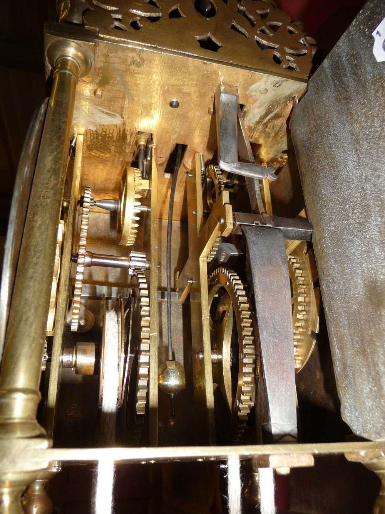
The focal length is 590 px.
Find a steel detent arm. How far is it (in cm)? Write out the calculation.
Location: (273, 330)
Edge pixels: (265, 227), (282, 440)
Span in pixels = sqrt((282 - 265)^2 + (440 - 227)^2) = 214 px
Real span ≈ 9.6 cm
Distance = focal length * real span / span in pixels = 590 * 9.6 / 214 = 26.5 cm
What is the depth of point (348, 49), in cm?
27.4
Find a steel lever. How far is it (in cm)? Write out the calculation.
Location: (231, 136)
Edge pixels: (218, 86), (247, 176)
Span in pixels = sqrt((247 - 218)^2 + (176 - 86)^2) = 95 px
Real span ≈ 4.9 cm
Distance = focal length * real span / span in pixels = 590 * 4.9 / 95 = 30.4 cm
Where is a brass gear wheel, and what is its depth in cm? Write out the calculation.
Location: (225, 345)
Edge pixels: (224, 268), (241, 437)
Span in pixels = sqrt((241 - 224)^2 + (437 - 268)^2) = 170 px
Real span ≈ 8.5 cm
Distance = focal length * real span / span in pixels = 590 * 8.5 / 170 = 29.5 cm
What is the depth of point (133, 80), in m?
0.301
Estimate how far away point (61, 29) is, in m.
0.280
